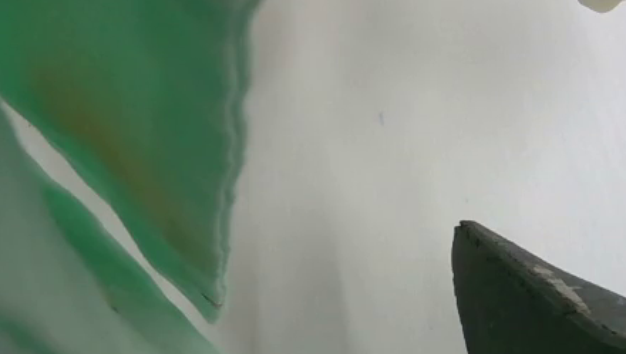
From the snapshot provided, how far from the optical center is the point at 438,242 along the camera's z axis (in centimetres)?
22.4

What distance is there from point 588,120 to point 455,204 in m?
0.071

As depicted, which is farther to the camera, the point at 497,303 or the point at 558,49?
the point at 558,49

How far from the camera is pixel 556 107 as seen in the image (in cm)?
25.7

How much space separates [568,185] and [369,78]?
3.47 inches

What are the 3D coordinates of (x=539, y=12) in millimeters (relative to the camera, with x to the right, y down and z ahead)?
(103, -75, 284)

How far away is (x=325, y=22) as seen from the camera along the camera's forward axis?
273 millimetres

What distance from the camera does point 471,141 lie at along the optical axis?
246mm

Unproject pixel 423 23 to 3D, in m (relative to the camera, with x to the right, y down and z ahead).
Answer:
(0.049, -0.069, 0.276)

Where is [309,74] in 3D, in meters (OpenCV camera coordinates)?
(-0.002, -0.043, 0.258)

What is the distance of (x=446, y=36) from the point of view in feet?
0.895

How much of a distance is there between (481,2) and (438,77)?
0.170 feet

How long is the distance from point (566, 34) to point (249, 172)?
157 millimetres

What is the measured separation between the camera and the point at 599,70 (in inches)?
10.58

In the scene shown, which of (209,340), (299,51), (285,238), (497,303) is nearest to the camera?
(497,303)

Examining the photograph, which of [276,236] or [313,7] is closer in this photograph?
[276,236]

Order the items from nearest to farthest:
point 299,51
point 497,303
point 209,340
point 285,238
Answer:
point 497,303 → point 209,340 → point 285,238 → point 299,51

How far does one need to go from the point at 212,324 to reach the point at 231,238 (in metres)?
0.032

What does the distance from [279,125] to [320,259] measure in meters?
0.058

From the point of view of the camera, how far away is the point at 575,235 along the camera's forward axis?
0.229 meters

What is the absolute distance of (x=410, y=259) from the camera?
0.220m

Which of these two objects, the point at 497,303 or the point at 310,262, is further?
the point at 310,262

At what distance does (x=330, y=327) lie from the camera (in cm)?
20.6
